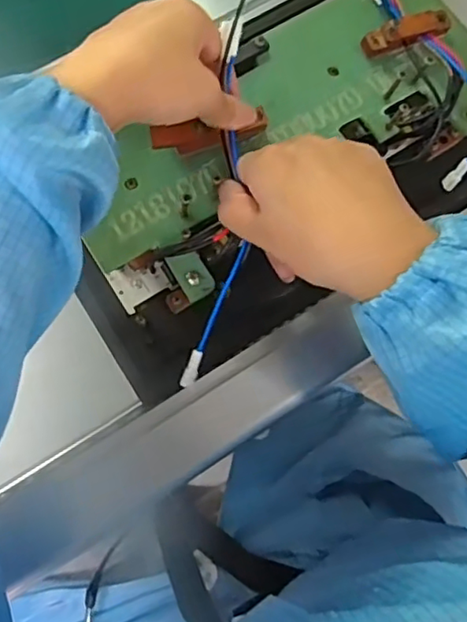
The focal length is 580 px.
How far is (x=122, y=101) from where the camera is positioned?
256 mm

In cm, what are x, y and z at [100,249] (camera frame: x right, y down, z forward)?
(-8.2, -3.8, 34.9)

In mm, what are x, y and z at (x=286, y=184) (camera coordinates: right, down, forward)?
(25, -65, 301)

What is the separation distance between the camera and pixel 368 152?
1.034 ft

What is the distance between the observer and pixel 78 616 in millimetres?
493

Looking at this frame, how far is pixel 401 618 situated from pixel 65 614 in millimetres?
335

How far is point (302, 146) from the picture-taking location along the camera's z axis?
1.001 feet

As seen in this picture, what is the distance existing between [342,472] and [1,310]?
1.246 feet

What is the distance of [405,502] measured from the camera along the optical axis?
0.48 m

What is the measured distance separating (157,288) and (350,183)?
0.486 feet

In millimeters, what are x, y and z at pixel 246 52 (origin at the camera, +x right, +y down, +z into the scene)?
(8, -173, 385)

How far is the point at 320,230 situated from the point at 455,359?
0.08m

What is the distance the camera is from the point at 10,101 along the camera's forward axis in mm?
220

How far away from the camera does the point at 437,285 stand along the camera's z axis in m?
0.28

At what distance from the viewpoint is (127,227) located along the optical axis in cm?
35.1

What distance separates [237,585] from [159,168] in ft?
1.03

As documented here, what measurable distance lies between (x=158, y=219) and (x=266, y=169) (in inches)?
3.09

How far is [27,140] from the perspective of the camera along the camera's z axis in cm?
21.5
